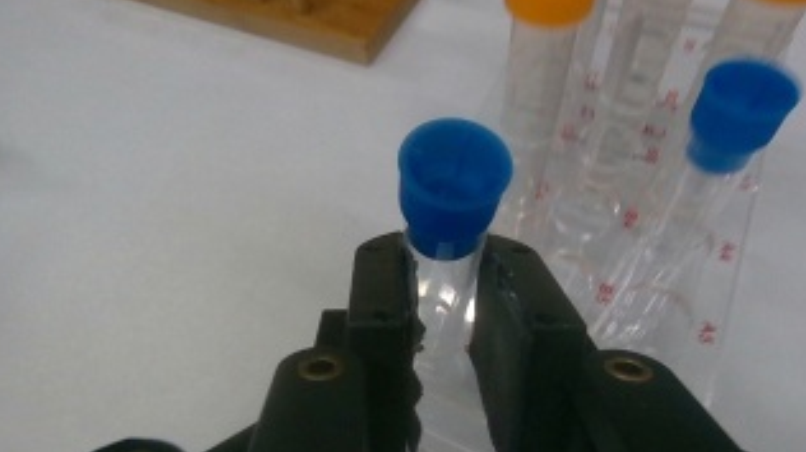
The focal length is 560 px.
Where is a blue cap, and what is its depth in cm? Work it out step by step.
Pixel: (751, 93)
Endpoints: (700, 98), (773, 135)
Size in the image = √((773 - 700)² + (135 - 98)²) = 82 px
Physical size ≈ 1.5 cm
Depth = focal length · physical size / size in the image = 560 · 1.5 / 82 = 10.2 cm
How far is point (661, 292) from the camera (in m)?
0.136
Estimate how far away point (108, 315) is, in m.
0.229
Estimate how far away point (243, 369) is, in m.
0.210
